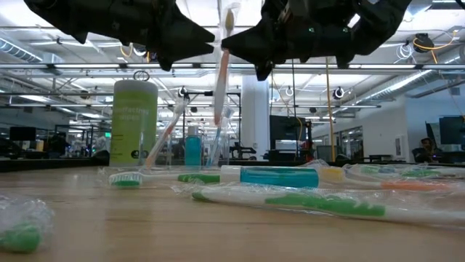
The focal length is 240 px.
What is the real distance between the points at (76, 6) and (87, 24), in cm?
2.5
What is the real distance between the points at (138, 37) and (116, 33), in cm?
3.2
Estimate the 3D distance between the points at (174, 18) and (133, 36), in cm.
6.9
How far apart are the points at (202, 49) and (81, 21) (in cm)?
18.0
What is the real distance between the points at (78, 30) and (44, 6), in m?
0.05
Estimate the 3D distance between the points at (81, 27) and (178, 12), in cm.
15.5
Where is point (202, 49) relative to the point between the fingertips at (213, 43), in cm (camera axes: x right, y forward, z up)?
-1.9, 1.3, -0.6
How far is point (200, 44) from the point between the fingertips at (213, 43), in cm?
2.7
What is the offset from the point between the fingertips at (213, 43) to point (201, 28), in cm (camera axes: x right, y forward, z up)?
-1.5, -2.4, 1.3
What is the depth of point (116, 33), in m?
0.36
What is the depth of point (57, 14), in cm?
35.4
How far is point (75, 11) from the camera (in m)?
0.34
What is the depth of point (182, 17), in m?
0.34
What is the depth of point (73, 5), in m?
0.34
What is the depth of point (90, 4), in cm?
34.2
